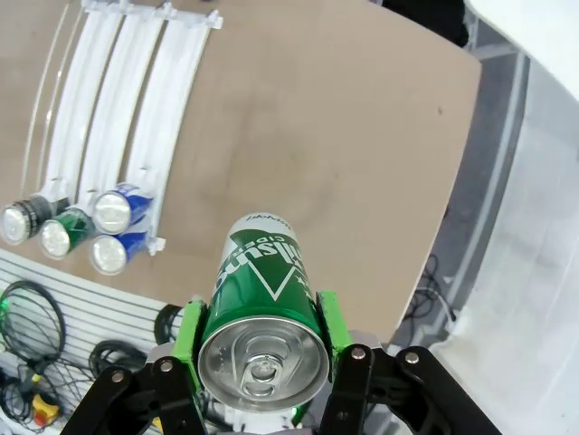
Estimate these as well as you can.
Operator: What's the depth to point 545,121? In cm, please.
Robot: 134cm.
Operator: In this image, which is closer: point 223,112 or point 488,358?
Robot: Point 223,112.
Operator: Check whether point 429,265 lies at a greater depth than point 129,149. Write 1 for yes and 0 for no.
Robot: 1
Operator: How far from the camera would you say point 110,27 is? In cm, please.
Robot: 40cm.
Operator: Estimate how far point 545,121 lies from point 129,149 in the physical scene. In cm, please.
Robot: 191cm.
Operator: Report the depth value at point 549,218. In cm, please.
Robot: 124cm.
